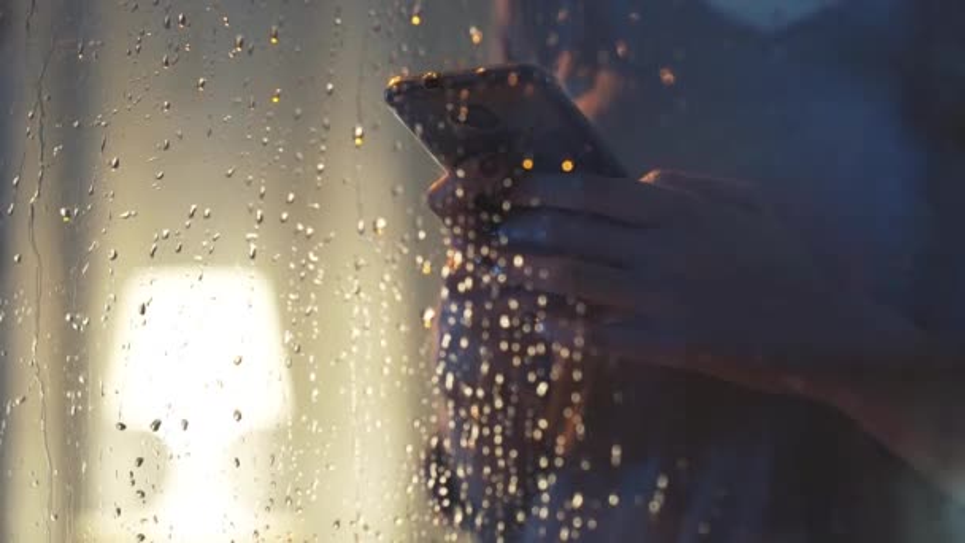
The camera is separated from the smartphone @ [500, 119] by 34.8 in.
